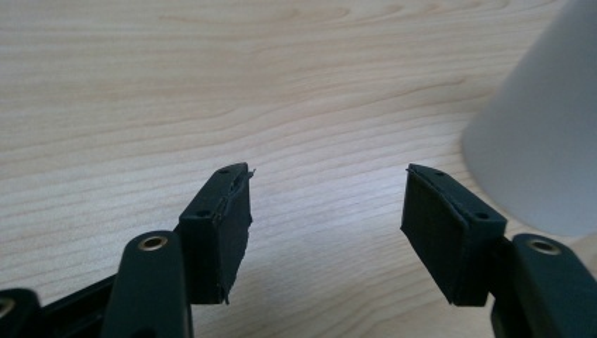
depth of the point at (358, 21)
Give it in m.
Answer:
Its depth is about 0.237 meters.
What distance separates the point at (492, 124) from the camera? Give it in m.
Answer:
Somewhere near 0.149 meters.
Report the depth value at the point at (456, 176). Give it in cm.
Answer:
I'd estimate 16.4 centimeters.
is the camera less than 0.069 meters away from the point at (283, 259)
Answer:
No.
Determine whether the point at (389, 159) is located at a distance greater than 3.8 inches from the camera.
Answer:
Yes.
